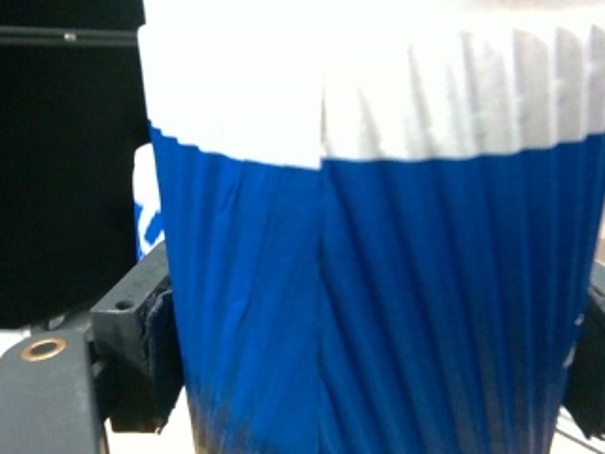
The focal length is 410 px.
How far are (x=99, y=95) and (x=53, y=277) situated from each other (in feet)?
1.786

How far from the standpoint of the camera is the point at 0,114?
104.6 cm

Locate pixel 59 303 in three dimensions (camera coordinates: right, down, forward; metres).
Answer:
(-0.730, 0.231, 1.267)

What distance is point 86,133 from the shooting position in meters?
1.190

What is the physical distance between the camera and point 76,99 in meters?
1.149

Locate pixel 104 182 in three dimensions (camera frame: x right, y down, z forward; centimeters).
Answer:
(-59.4, -13.4, 126.6)

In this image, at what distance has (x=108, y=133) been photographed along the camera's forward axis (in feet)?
4.040

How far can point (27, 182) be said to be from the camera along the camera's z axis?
1128 mm

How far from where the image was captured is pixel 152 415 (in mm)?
71

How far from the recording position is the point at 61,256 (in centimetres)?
123.7

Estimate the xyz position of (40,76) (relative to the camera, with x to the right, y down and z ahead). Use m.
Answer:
(-0.670, -0.386, 1.080)

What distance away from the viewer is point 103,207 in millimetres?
1279

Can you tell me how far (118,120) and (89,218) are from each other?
307 millimetres

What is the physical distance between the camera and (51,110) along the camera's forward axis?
111.8 cm

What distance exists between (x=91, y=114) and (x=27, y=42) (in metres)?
0.217
